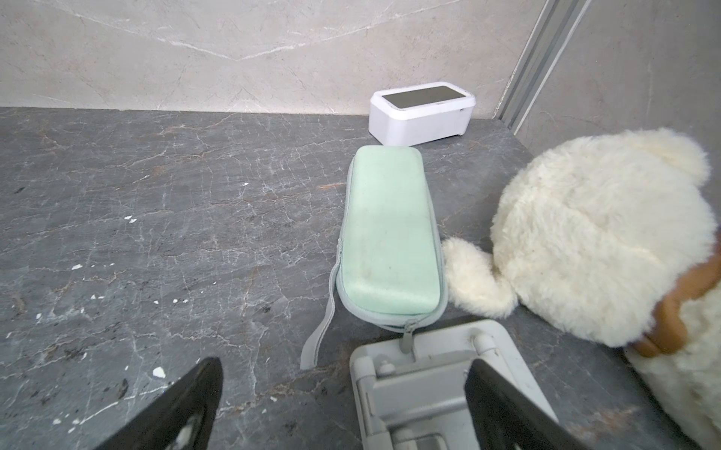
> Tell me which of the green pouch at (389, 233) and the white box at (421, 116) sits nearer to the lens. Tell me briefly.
The nearer one is the green pouch.
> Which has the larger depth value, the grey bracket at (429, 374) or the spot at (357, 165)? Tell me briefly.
The spot at (357, 165), it's more distant.
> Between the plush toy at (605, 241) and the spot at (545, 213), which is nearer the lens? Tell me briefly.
The plush toy at (605, 241) is the nearer one.
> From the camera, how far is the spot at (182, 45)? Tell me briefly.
Roughly 356 mm from the viewpoint.
